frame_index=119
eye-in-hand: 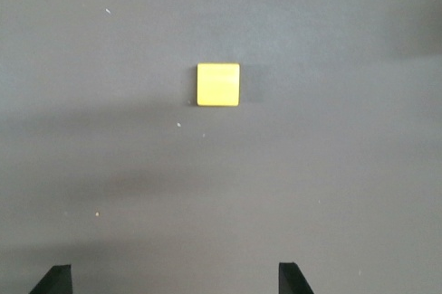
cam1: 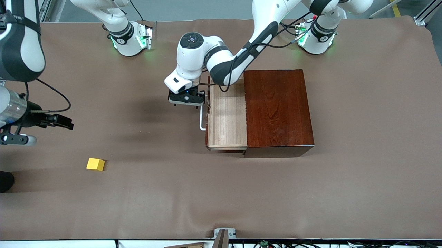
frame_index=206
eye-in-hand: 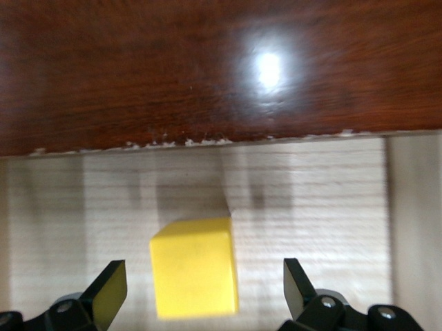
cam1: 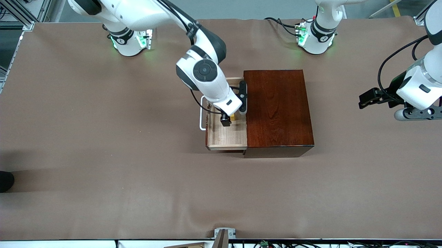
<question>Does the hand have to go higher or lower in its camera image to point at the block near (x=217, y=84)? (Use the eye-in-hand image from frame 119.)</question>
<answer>The gripper, to aim squarely at the block near (x=217, y=84), must move in the image up.</answer>
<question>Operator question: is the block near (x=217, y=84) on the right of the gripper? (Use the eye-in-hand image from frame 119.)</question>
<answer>Yes.</answer>
